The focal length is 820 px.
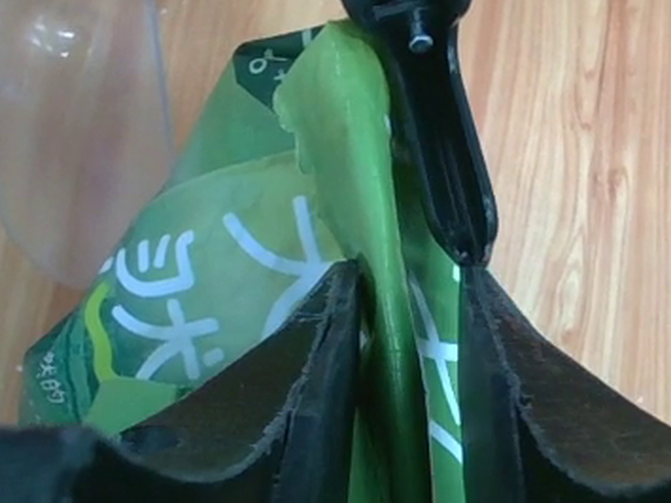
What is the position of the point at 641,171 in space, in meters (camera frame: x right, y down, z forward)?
(0.137, -0.036, 0.351)

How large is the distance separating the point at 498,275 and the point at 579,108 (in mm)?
85

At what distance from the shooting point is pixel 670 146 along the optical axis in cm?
35.6

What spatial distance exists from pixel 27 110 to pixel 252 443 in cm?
26.0

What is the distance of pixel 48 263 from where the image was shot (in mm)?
299

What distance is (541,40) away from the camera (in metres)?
0.351

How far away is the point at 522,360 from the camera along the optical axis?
100 mm

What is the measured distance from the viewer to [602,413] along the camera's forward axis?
8.4 centimetres

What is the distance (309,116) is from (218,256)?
3.7cm

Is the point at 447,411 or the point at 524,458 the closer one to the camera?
the point at 524,458

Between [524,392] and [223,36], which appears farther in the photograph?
[223,36]

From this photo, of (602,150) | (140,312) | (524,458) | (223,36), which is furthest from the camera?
(602,150)

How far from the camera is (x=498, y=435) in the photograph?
9.2 cm

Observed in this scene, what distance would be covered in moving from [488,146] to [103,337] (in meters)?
0.206

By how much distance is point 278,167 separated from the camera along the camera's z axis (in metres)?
0.164

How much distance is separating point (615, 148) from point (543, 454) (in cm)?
30.8

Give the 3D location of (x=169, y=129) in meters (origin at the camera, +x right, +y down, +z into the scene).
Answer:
(-0.062, -0.046, 0.313)

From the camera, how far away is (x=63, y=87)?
30.7 centimetres

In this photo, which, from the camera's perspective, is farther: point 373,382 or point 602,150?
point 602,150

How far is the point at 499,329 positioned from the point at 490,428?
0.049 ft

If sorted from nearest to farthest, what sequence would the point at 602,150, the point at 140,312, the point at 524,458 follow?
the point at 524,458 → the point at 140,312 → the point at 602,150

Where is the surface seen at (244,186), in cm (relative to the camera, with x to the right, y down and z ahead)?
(-1.8, -1.3, 16.7)

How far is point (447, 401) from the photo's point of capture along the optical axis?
13.8 cm
